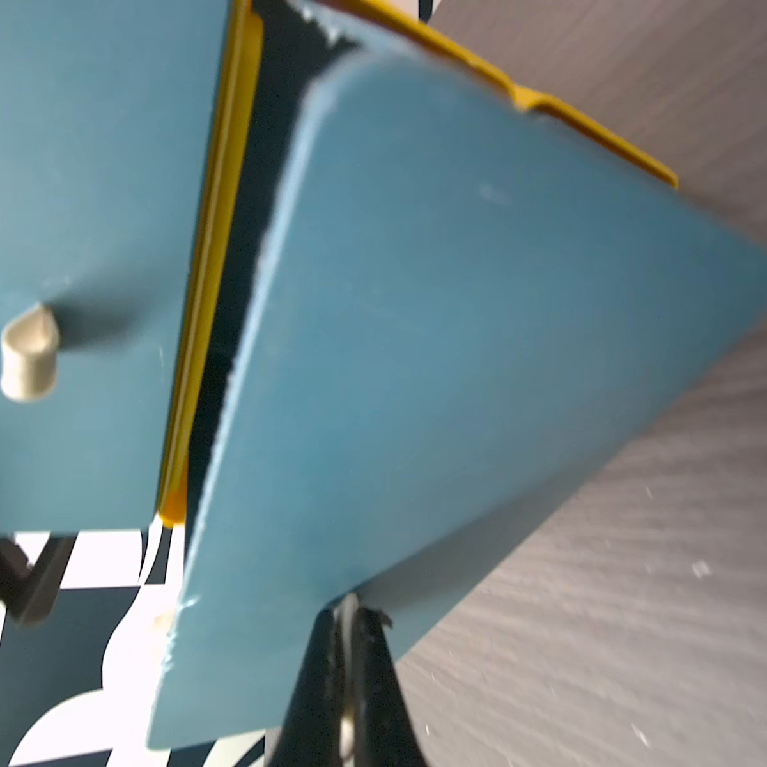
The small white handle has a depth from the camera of 4 inches.
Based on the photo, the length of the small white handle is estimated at 1 inch.
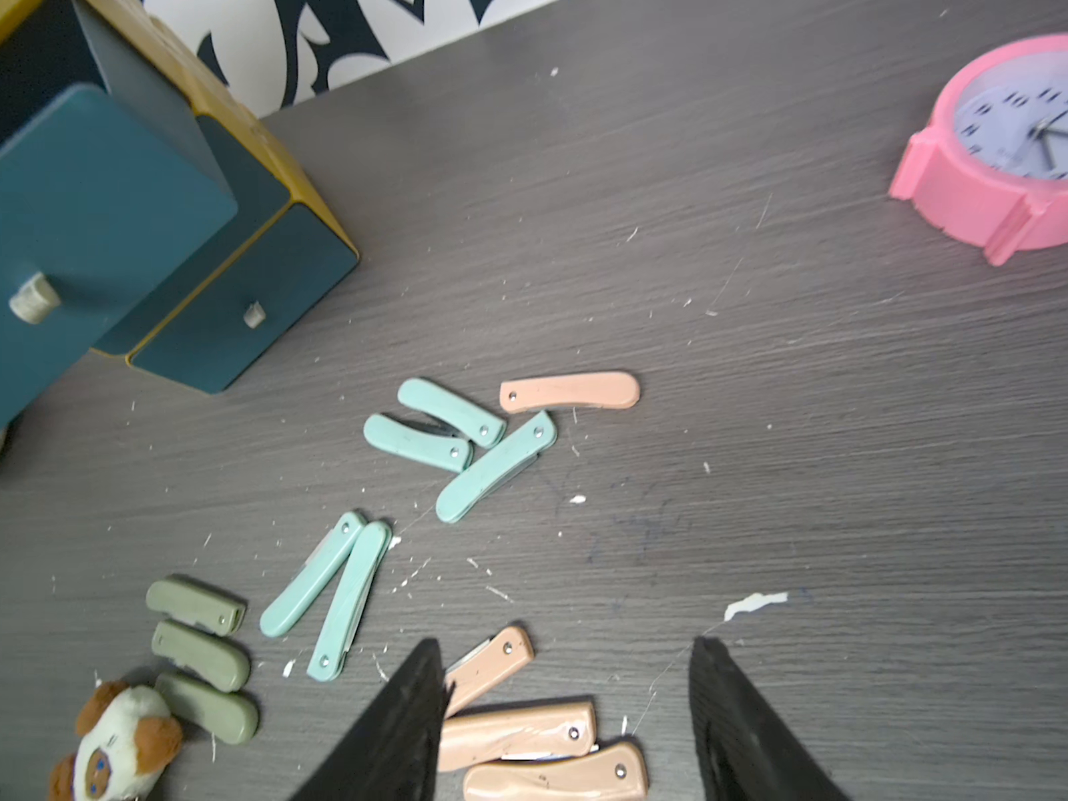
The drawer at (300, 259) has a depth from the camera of 15 inches.
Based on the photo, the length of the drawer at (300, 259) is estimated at 7 inches.
